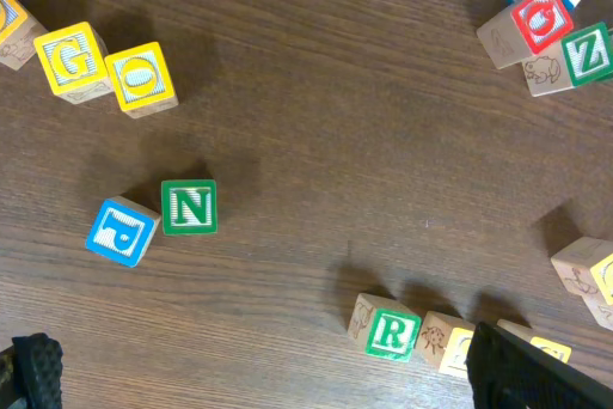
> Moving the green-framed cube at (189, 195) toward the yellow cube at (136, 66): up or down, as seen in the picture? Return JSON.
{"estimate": "up"}
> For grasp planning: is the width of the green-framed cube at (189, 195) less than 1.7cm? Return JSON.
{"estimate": false}
